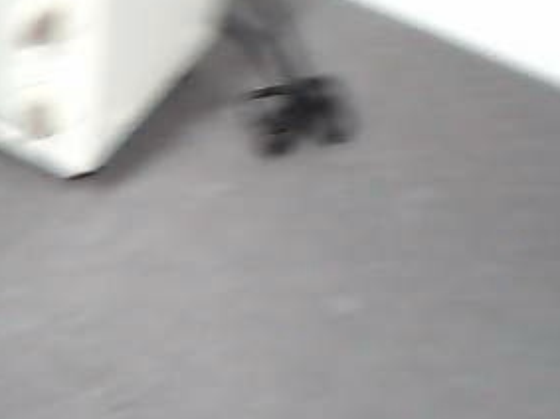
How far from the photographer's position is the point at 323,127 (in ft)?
2.543

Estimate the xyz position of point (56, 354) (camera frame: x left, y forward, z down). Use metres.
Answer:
(0.146, 0.567, 0.095)

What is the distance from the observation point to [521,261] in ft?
2.363

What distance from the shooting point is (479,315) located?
2.203 ft

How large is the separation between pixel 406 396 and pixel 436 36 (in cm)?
42.6

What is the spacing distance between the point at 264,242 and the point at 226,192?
0.056 meters

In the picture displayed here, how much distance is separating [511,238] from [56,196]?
1.186ft

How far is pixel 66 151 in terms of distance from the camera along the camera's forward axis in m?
0.626

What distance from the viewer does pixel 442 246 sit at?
713 millimetres

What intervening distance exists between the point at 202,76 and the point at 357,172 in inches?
6.41

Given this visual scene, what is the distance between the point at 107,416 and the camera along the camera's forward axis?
545 millimetres

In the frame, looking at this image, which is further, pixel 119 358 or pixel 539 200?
pixel 539 200

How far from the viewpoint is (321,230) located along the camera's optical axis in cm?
69.7

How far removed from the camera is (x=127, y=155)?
0.707 metres

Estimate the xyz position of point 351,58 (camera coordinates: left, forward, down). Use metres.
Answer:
(-0.065, 0.855, -0.140)

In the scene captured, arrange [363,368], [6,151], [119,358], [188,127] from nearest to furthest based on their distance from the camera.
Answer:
[119,358]
[363,368]
[6,151]
[188,127]

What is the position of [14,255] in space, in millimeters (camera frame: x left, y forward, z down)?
(186, 613, 32)

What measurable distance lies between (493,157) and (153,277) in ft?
1.101

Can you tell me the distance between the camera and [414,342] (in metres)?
0.640

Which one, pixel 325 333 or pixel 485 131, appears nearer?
pixel 325 333

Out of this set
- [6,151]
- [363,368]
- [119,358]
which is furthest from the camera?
[6,151]

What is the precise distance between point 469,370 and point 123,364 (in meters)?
0.243

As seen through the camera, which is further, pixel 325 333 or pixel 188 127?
pixel 188 127
